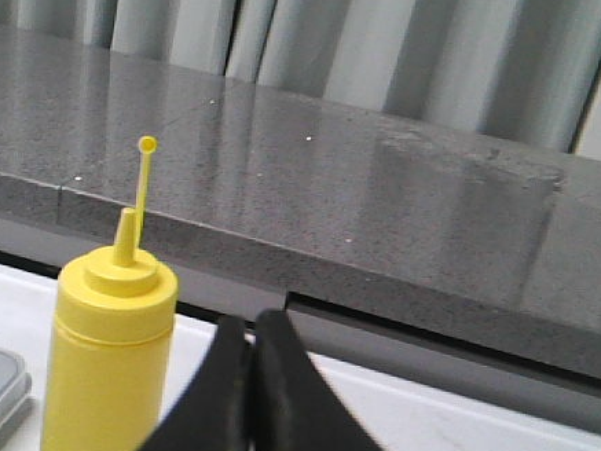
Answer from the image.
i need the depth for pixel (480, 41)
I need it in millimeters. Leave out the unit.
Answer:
1106
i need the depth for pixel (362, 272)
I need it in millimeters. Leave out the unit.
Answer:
575
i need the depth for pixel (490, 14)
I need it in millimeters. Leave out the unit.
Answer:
1091
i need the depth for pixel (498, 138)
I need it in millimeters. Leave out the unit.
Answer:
1161
